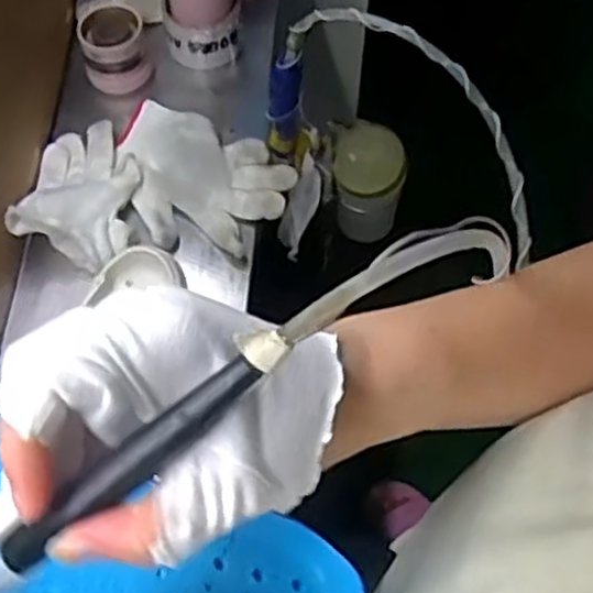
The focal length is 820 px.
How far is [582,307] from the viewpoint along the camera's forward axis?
0.32m

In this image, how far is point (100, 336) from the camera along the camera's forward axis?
23.8 centimetres

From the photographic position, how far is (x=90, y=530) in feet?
0.80

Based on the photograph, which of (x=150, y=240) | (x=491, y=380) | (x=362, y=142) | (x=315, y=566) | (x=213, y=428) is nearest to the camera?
(x=213, y=428)

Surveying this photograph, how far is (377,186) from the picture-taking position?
814mm

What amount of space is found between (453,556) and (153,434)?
12.7 cm

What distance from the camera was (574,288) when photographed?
0.32 m

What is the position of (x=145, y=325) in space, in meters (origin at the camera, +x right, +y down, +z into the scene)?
(-0.046, 0.008, 0.244)

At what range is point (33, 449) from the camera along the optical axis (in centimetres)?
23.2

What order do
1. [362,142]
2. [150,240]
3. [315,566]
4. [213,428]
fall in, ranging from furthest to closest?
[362,142]
[150,240]
[315,566]
[213,428]

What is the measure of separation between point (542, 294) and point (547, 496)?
0.257ft

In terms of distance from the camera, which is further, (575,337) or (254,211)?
(254,211)

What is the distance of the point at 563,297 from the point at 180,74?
64.6 centimetres

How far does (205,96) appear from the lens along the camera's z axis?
2.931ft

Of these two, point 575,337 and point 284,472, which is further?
point 575,337

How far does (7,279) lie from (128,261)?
116mm

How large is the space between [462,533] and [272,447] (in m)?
0.10

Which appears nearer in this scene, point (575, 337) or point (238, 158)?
point (575, 337)

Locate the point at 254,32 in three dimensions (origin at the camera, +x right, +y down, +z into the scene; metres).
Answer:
(-0.048, -0.300, 0.916)

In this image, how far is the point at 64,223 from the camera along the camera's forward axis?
70.3cm

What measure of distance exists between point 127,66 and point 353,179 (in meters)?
0.26

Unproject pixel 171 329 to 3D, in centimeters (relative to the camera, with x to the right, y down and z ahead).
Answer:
(-3.8, 1.0, 24.4)

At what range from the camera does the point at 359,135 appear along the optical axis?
0.86 metres
